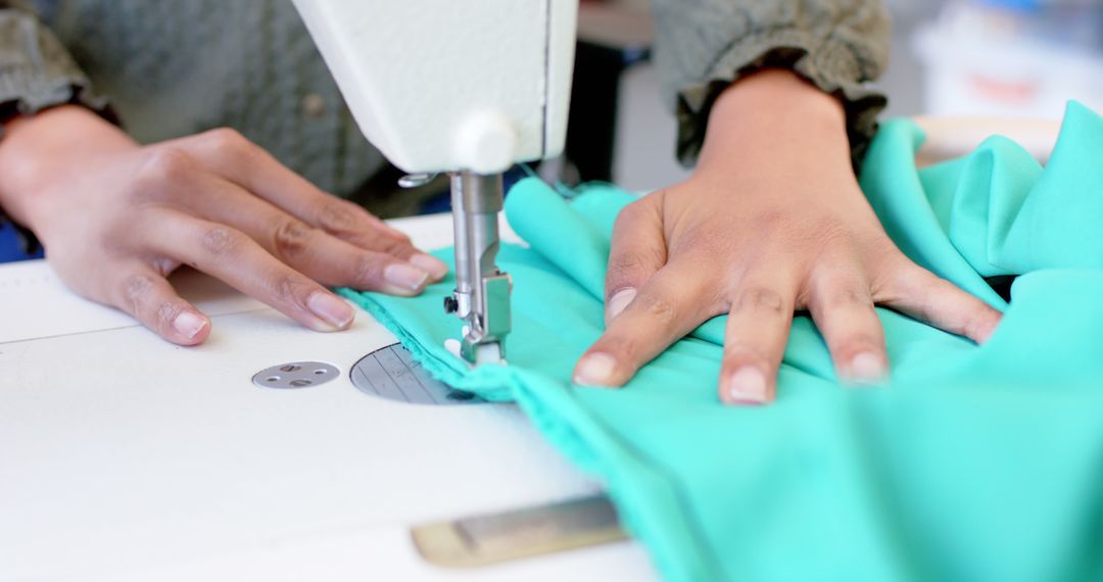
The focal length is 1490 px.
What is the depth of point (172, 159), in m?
0.613
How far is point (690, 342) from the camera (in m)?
0.501
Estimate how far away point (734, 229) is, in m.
0.546
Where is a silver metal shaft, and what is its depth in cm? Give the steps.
Location: (480, 268)
Opposite edges: (473, 174), (484, 360)
Span in pixels = √((484 − 473)² + (360 − 174)²) = 186 px
True span ≈ 6.0 cm
Depth = focal length × true span / span in pixels = 1490 × 6.0 / 186 = 48.1 cm
